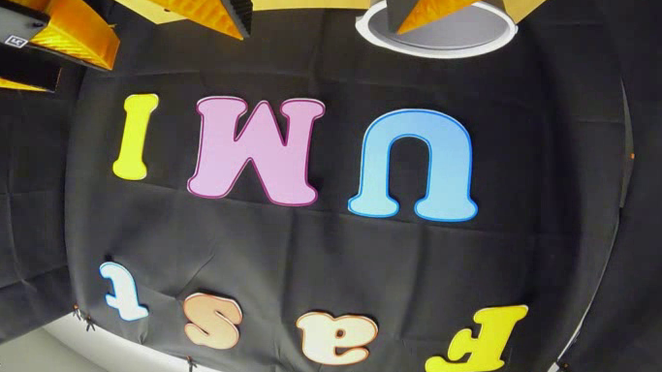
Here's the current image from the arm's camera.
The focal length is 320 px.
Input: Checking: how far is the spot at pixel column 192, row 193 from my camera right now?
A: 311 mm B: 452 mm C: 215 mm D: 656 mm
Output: D
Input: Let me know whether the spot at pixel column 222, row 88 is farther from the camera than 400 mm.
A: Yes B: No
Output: A
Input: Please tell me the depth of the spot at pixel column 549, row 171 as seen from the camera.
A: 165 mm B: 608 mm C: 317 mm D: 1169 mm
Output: B
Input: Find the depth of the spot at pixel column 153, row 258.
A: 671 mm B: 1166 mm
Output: A
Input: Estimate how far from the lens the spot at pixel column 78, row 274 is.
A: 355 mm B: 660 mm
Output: B
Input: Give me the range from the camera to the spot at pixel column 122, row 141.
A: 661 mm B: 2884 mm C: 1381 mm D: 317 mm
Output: A
